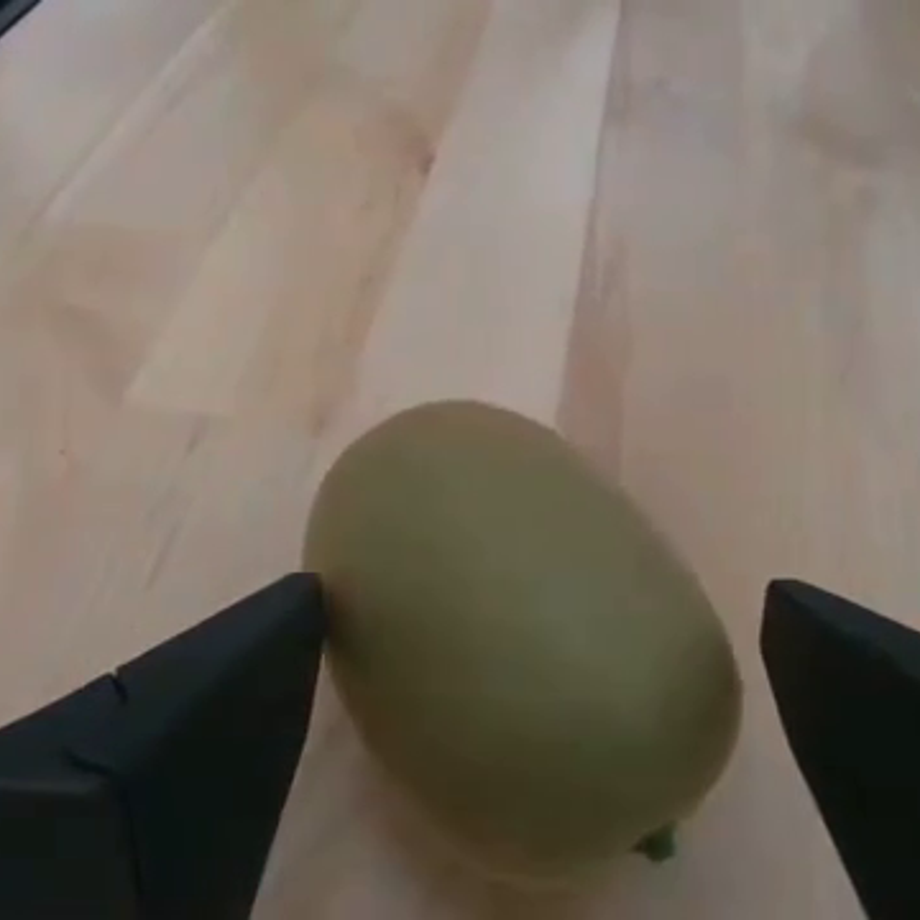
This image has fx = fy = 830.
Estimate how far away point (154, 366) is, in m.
0.183
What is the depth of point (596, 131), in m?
0.254
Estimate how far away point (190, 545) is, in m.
0.156
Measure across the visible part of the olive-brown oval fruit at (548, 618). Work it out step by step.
Physical size ≈ 4.7 cm
Edges: (374, 758), (658, 531)
Size in pixels = √((658 - 374)² + (758 - 531)²) = 364 px
